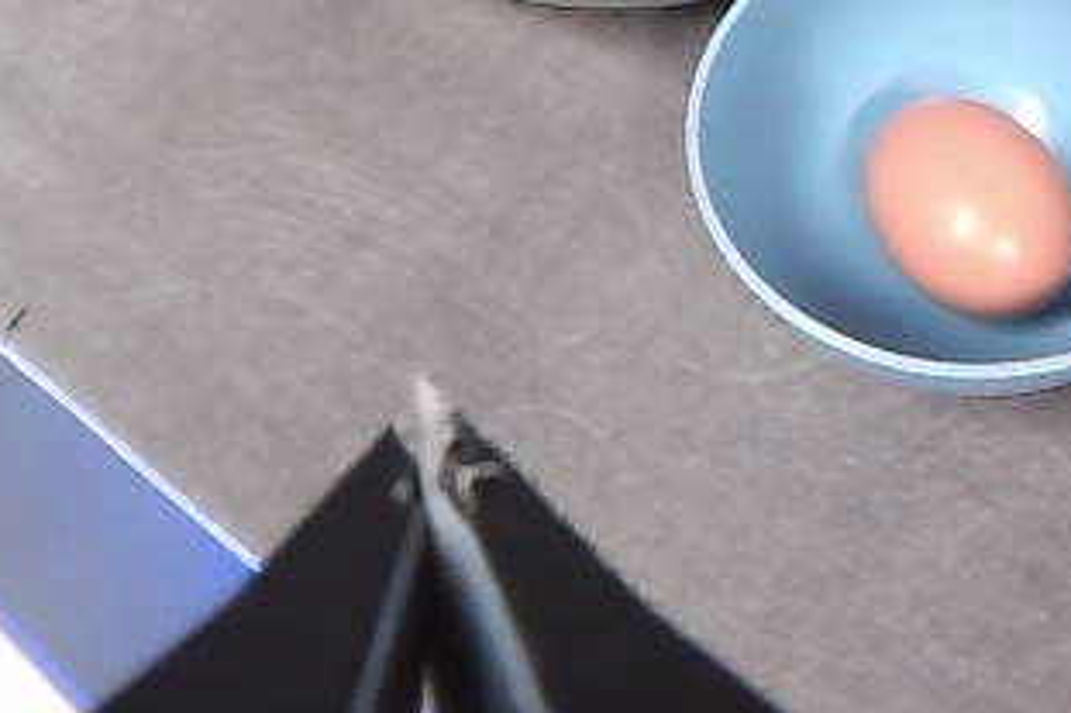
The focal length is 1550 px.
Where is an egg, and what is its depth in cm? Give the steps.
Position in the image: (976, 208)
Edges: (886, 122), (1057, 292)
Apparent span = sqrt((1057 - 886)^2 + (292 - 122)^2) = 241 px
Physical span ≈ 5.4 cm
Distance from the camera = focal length * physical span / apparent span = 1550 * 5.4 / 241 = 34.7 cm
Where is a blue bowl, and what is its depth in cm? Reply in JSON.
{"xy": [1031, 8], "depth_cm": 37.1}
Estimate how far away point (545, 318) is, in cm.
40.2
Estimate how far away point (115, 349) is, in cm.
43.3
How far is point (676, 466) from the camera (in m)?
0.374
